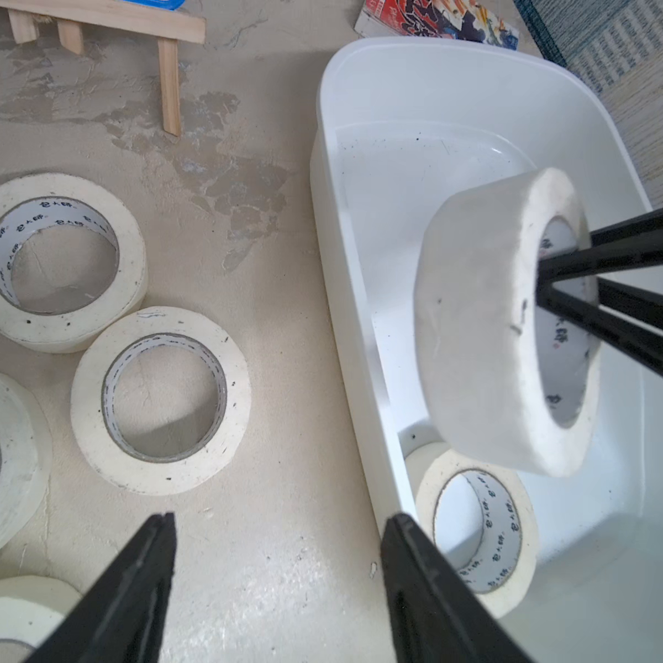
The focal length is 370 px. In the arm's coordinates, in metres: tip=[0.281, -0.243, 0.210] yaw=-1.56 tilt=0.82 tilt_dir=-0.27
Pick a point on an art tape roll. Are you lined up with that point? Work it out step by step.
Art tape roll: pixel (32, 203)
Where the gripper would land if lowered straight down: (211, 477)
Error right in the picture ~ -0.132 m
Error up in the picture ~ 0.168 m
Picture right, in the arm's axes = (cos(yaw), sin(yaw)) = (cos(-1.56), sin(-1.56)) = (0.011, -1.000)
Picture up, in the arm's axes = (-sin(yaw), cos(yaw)) = (1.000, 0.011)
Move = error right * picture right + error up * picture up = -0.132 * (0.011, -1.000) + 0.168 * (1.000, 0.011) = (0.167, 0.134) m
Goal = tip + move = (0.281, -0.243) + (0.167, 0.134) = (0.448, -0.109) m
Length of the move = sqrt(0.167**2 + 0.134**2) = 0.214 m
Lined up (within 0.02 m)? 0.214 >= 0.02, so no
